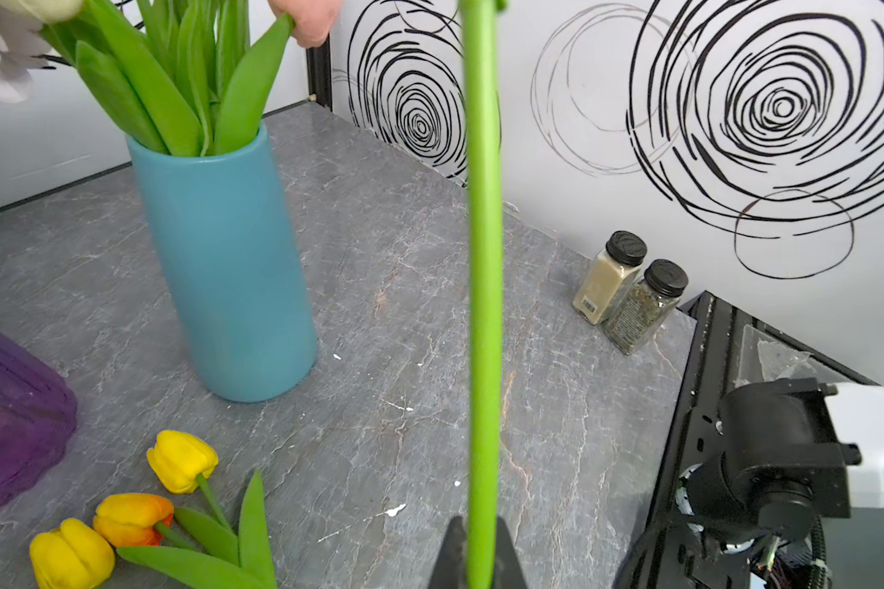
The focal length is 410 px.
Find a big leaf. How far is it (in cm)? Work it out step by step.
Position in the image: (214, 537)
Endpoints: (176, 508), (238, 557)
Apparent size = √((238 − 176)² + (557 − 508)²) = 79 px
Actual size ≈ 5.9 cm
Depth = focal length × actual size ÷ apparent size = 410 × 5.9 ÷ 79 = 30.6 cm
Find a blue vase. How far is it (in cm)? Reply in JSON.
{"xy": [218, 217], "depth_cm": 24.1}
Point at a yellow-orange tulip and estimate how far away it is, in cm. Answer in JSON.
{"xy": [128, 516], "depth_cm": 27.0}
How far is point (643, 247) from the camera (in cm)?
45.4
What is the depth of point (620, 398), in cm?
45.0
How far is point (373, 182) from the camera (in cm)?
60.7
